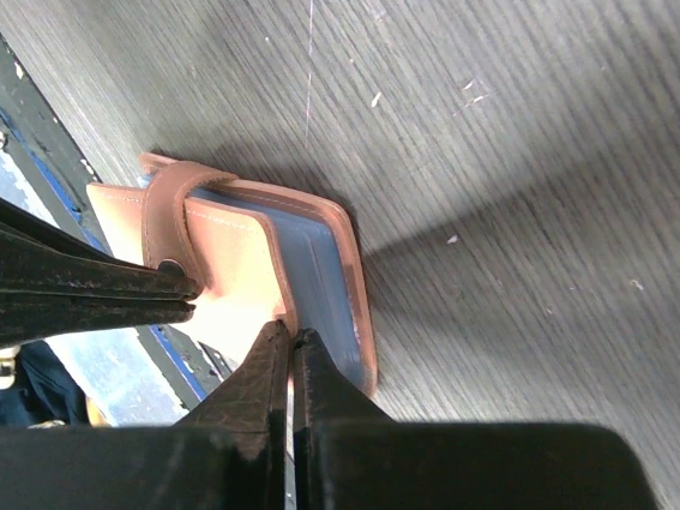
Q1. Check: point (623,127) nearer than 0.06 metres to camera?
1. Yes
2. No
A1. 2

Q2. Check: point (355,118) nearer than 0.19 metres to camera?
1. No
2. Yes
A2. 2

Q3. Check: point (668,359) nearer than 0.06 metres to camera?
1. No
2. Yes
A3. 1

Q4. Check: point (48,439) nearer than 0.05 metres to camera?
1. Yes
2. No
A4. 1

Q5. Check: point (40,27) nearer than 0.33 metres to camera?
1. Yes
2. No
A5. 1

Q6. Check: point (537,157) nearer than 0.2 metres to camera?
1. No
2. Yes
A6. 2

